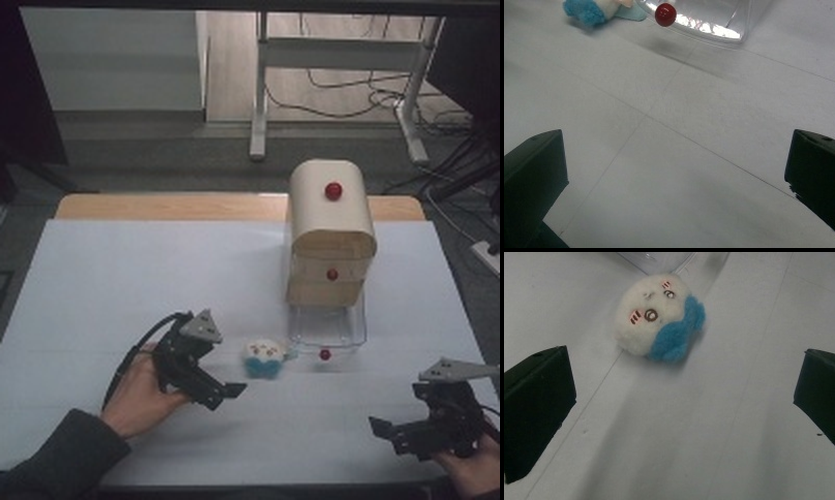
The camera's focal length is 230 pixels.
What is the depth value of the plush at pixel column 591, row 10?
Answer: approximately 20.8 centimeters
How far apart, point to point, are the red knob at pixel column 666, row 15 and the plush at pixel column 591, row 10?
Answer: approximately 8.1 centimeters
Point column 775, row 17 vs the red knob at pixel column 666, row 15: is the first one farther from the camera?
Answer: yes
